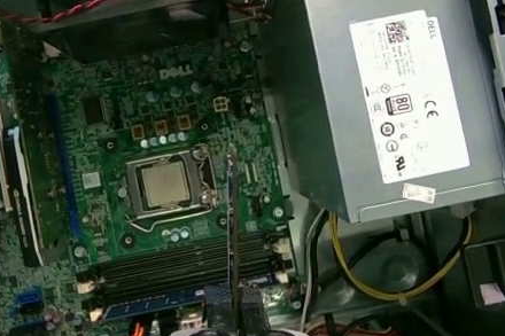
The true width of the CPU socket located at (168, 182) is 4cm.
